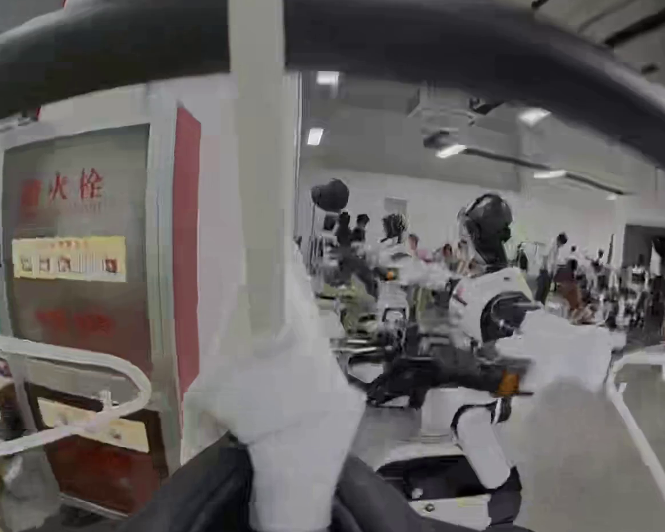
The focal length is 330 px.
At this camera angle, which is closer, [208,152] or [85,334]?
[85,334]

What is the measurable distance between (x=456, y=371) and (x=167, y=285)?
0.678 metres

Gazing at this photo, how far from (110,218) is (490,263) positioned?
1.229 meters

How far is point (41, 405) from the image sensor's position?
2.411 ft

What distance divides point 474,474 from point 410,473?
1.043 feet

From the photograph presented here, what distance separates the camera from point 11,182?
63.9 centimetres

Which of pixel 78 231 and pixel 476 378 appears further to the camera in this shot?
pixel 78 231

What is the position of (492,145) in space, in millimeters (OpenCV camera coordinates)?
(2815, -2047, 5026)

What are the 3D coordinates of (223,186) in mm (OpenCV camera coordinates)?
(-325, -245, 930)

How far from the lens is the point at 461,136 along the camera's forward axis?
505.0cm

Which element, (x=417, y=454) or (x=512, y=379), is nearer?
(x=512, y=379)

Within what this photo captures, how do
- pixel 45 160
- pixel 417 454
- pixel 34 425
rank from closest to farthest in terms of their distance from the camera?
pixel 45 160 → pixel 34 425 → pixel 417 454

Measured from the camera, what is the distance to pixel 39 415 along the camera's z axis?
0.738m

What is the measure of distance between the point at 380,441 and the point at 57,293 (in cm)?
204.8

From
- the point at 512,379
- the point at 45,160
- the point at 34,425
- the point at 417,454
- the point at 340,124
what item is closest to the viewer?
the point at 512,379

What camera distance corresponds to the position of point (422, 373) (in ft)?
1.706

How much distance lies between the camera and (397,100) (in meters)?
4.993

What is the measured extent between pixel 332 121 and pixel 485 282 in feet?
15.186

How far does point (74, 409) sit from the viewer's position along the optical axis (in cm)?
75.2

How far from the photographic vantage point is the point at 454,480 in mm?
1259

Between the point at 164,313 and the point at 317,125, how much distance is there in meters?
4.874

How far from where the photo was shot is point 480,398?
3.631 ft

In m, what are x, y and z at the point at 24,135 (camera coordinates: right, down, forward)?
(-0.909, -0.427, 0.629)
